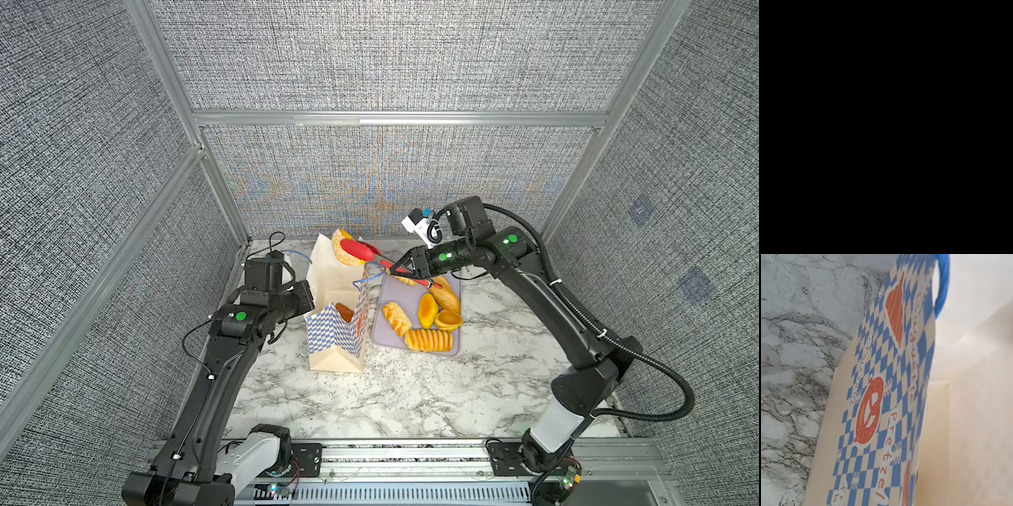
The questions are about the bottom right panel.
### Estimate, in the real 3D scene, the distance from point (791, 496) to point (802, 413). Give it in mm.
Estimated: 94 mm.

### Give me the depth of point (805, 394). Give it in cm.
Depth: 34.2 cm.

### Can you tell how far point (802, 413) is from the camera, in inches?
Approximately 13.1 in.

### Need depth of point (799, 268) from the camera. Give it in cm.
About 40.4 cm.

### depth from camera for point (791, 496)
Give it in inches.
Somewhere near 11.6 in.

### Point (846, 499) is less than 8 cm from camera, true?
No

